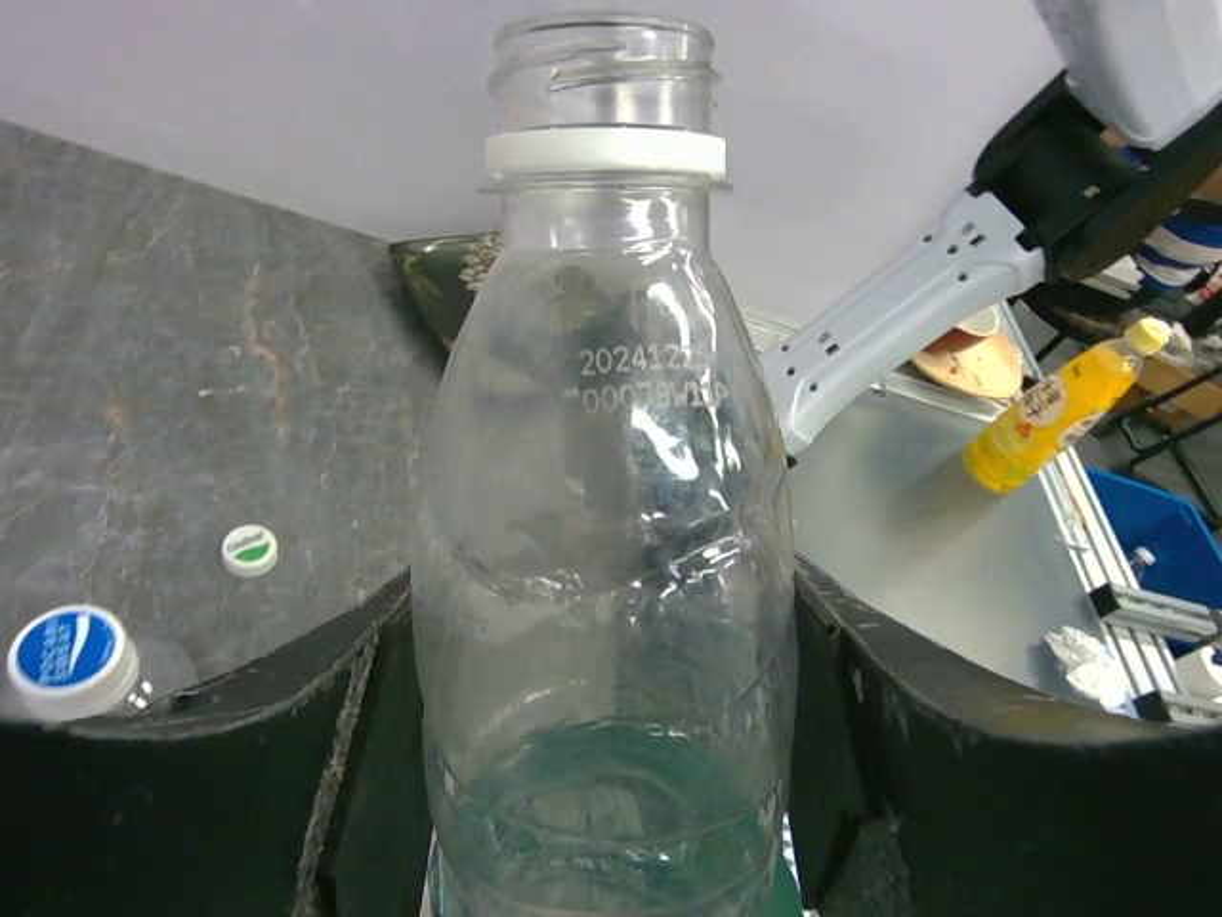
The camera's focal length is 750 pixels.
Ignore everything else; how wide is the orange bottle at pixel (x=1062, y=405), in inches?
2.5 in

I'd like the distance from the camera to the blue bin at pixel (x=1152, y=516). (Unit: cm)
163.9 cm

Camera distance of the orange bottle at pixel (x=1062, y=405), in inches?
27.9 in

